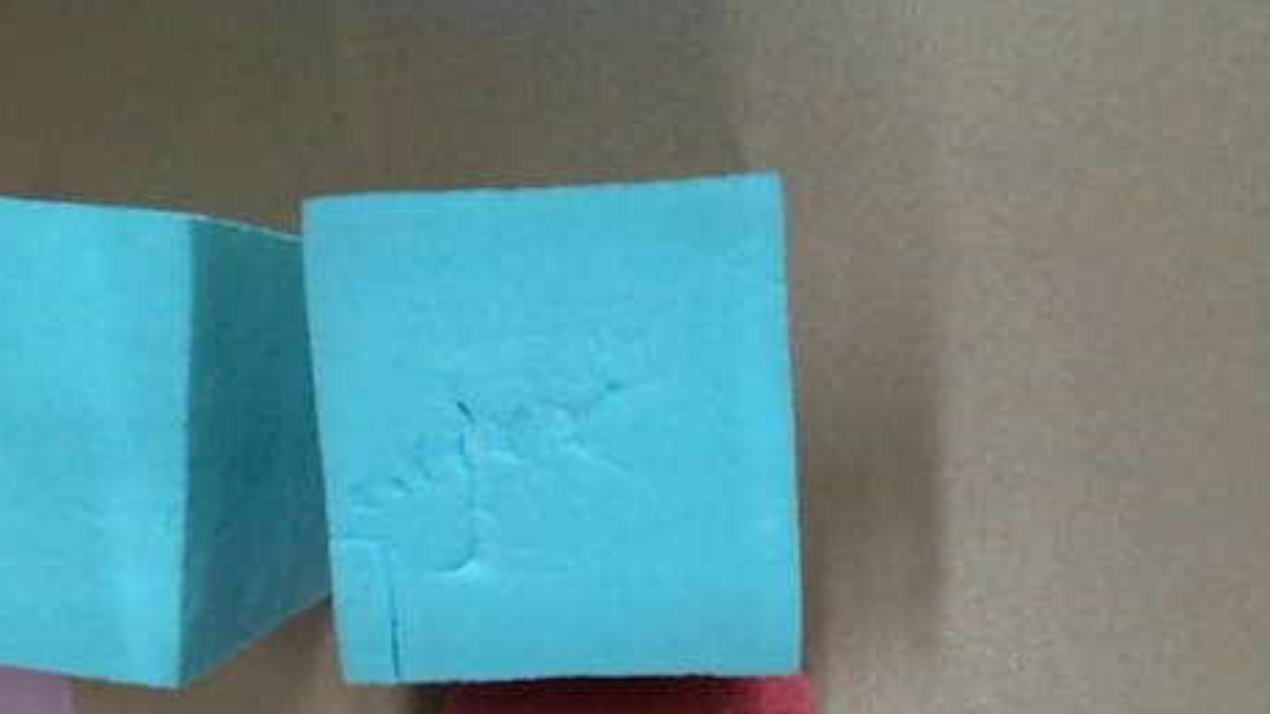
Question: For the light blue block at (557, 392), is its width over 2 centimetres? Answer yes or no.
Answer: yes

